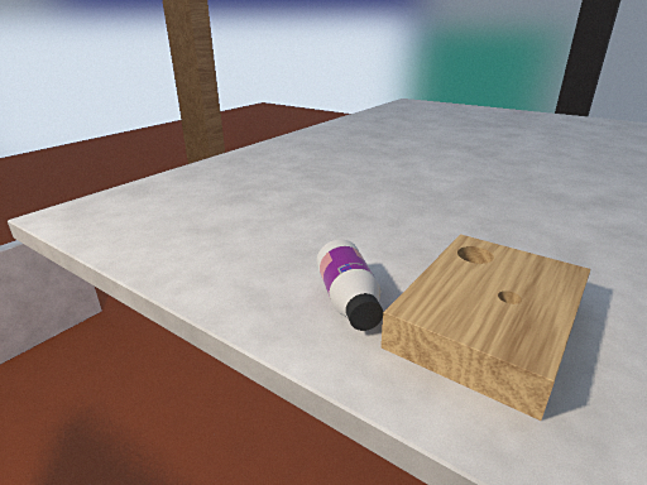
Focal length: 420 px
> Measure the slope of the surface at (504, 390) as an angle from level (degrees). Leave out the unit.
90
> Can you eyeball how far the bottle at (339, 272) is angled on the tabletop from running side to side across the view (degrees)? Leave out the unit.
78
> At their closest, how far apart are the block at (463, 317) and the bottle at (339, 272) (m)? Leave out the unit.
0.007
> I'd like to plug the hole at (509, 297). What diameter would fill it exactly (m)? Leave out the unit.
0.019
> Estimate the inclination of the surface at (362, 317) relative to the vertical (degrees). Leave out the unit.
0
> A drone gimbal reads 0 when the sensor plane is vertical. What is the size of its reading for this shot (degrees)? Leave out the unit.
28
